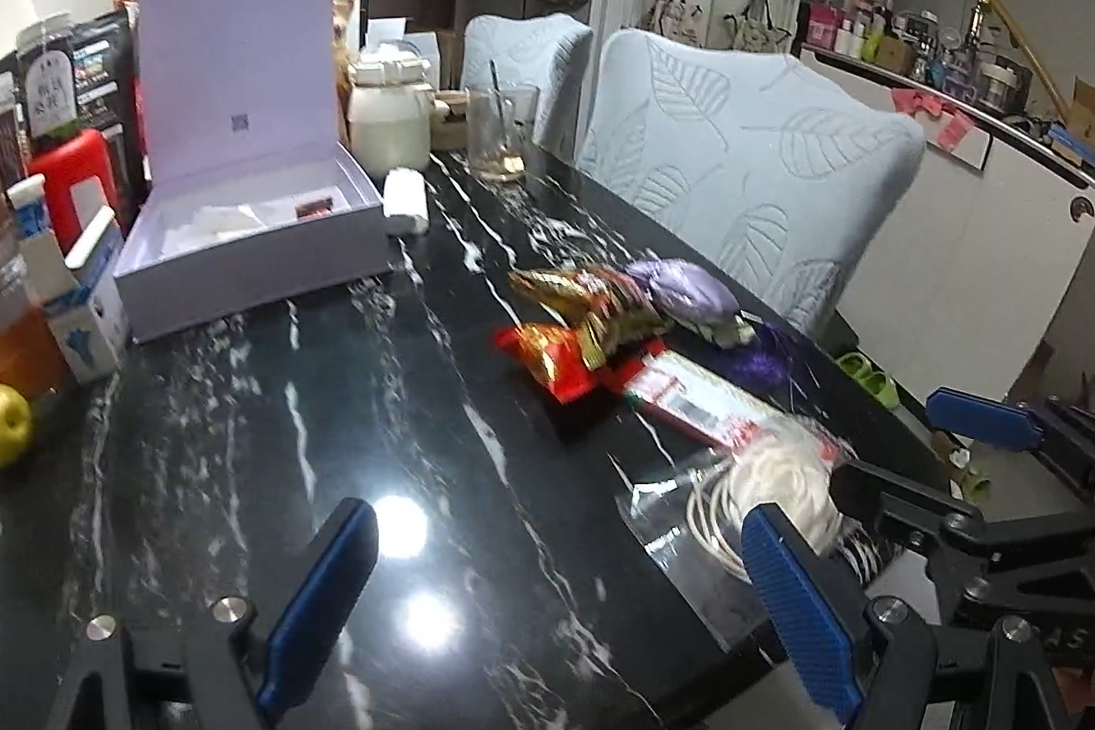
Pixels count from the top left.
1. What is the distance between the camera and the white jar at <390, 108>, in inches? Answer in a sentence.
The white jar at <390, 108> lies at roughly 18.6 in from the camera.
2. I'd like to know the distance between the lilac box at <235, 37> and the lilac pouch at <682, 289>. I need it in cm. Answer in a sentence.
The actual distance between the lilac box at <235, 37> and the lilac pouch at <682, 289> is close to 50.6 cm.
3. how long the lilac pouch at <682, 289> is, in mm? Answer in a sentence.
The object referred to as the lilac pouch at <682, 289> is roughly 65 mm long.
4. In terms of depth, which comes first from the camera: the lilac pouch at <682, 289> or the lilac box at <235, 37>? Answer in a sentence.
Of the lilac pouch at <682, 289> and the lilac box at <235, 37>, the camera is closer to the lilac pouch.
